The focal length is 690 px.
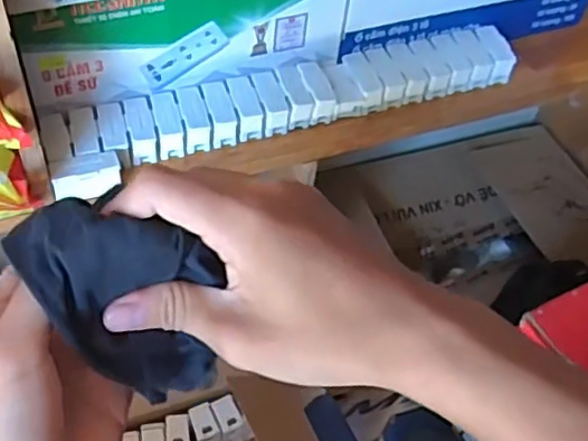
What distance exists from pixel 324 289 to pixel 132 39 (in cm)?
34.6

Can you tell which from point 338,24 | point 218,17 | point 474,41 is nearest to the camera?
point 218,17

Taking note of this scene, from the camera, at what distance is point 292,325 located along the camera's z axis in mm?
275

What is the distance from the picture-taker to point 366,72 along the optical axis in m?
0.63

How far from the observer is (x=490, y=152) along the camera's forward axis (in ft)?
3.43

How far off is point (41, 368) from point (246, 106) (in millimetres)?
367

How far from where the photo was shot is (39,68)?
1.711 ft

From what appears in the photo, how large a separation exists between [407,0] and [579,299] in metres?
0.31

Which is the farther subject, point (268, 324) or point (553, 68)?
point (553, 68)

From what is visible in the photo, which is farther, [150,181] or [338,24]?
[338,24]

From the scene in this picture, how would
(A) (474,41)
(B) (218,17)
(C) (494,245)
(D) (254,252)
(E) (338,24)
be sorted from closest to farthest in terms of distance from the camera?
1. (D) (254,252)
2. (B) (218,17)
3. (E) (338,24)
4. (A) (474,41)
5. (C) (494,245)

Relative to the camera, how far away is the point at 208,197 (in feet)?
0.88

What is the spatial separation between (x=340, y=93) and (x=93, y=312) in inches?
15.01

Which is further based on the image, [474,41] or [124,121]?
[474,41]

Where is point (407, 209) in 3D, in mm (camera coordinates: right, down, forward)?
(157, -15, 982)

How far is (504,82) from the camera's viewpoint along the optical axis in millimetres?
679

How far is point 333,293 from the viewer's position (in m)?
0.27

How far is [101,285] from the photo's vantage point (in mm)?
278

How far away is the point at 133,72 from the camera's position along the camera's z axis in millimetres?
563

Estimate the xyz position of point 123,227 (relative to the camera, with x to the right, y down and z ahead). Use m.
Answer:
(-0.069, 0.003, 0.274)

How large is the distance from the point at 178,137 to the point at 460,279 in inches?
20.33

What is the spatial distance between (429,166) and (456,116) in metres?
0.39

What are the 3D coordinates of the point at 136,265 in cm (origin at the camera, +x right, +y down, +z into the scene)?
(-6.5, 1.9, 28.1)
